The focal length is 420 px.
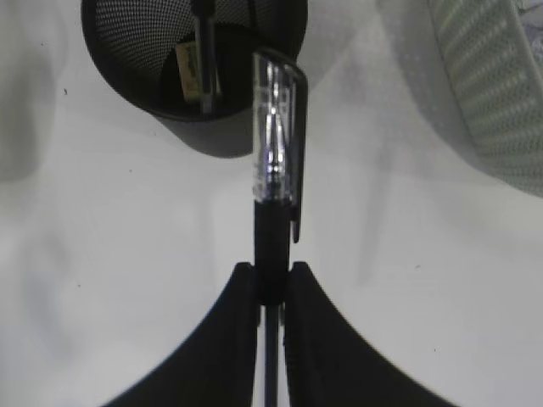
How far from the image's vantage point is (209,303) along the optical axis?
248mm

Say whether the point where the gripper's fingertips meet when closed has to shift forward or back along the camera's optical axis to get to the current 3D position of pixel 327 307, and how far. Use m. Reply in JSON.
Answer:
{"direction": "back", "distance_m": 0.030}

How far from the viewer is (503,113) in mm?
191

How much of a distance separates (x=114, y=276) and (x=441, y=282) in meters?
0.193

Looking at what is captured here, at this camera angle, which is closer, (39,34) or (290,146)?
(290,146)

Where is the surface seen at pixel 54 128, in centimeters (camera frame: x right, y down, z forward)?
(-13.2, -3.6, 25.4)

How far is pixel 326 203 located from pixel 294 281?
0.500ft

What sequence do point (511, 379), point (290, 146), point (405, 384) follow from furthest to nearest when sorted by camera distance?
point (511, 379) > point (290, 146) > point (405, 384)

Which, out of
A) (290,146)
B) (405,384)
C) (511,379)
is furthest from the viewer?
(511,379)

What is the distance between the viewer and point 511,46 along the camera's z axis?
0.551ft

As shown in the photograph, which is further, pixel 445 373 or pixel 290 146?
pixel 445 373

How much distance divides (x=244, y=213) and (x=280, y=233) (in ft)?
0.468

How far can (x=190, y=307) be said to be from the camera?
24.8 cm

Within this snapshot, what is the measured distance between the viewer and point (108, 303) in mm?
248

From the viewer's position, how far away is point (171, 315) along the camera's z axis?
0.812ft

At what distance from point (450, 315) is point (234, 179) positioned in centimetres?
15.1

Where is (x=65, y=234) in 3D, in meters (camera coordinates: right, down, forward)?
(-0.124, 0.028, 0.251)

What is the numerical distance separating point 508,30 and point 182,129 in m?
0.136

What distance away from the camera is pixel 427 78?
0.254 metres

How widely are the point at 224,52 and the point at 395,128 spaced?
113mm

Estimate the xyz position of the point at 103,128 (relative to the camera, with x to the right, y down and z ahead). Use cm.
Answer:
(-10.2, -3.6, 25.4)

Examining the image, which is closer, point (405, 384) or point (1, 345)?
point (405, 384)

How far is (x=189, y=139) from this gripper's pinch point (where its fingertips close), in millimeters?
104

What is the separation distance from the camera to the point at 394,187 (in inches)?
9.86

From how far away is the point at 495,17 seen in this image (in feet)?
0.565

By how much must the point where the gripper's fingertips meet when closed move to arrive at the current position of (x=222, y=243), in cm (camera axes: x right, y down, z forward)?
(-2.9, 0.9, 12.9)

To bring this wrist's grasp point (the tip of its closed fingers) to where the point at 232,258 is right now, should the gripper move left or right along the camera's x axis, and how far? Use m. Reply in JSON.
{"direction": "left", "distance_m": 0.023}
